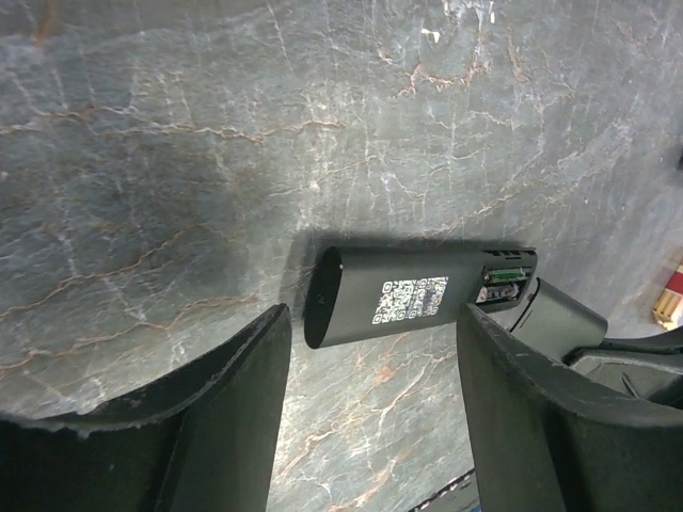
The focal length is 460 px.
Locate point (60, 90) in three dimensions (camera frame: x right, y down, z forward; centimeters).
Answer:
(-6.1, -3.6, 10.5)

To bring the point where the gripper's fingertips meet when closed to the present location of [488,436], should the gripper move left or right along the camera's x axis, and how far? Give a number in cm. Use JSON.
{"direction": "right", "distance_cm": 2.4}

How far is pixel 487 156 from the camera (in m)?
0.206

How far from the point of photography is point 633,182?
329mm

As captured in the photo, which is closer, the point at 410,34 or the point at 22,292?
the point at 22,292

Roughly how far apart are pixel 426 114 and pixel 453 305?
8.8 centimetres

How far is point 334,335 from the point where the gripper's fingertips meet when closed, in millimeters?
27

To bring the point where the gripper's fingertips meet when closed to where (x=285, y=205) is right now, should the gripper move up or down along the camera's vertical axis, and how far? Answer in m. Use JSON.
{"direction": "up", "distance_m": 0.035}

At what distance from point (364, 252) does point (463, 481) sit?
0.274m

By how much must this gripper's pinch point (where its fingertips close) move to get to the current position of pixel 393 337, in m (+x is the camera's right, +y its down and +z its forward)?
(0.015, 0.020, 0.069)

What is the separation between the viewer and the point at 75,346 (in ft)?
0.425

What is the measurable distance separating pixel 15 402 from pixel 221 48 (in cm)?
10.6

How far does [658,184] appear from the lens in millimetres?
367

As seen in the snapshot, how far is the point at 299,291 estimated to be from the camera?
171 mm

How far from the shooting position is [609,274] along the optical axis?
0.380 meters

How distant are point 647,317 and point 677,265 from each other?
72mm

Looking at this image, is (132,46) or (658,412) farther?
(132,46)

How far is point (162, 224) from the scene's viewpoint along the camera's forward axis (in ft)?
0.428

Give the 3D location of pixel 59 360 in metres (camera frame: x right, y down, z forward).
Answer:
(-0.075, 0.028, 0.128)

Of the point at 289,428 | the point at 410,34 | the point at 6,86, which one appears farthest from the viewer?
the point at 289,428

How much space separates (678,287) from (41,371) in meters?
0.631

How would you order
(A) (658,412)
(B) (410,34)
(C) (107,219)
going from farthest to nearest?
(B) (410,34) → (C) (107,219) → (A) (658,412)

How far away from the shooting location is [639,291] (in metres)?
0.461

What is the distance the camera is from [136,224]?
126 millimetres

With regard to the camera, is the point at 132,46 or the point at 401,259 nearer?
the point at 132,46

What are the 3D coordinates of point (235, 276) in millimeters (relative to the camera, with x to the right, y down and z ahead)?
(-34, 7, 151)

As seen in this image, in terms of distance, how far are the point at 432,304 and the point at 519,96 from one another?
102mm
